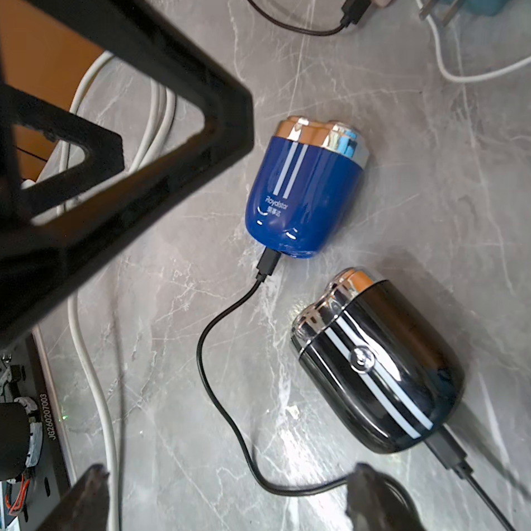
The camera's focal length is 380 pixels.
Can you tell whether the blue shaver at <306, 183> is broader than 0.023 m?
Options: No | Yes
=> Yes
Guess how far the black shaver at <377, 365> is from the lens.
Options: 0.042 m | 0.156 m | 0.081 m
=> 0.156 m
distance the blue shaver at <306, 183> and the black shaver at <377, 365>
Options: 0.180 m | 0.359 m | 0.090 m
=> 0.090 m
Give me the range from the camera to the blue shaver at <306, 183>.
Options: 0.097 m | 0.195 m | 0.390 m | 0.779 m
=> 0.195 m
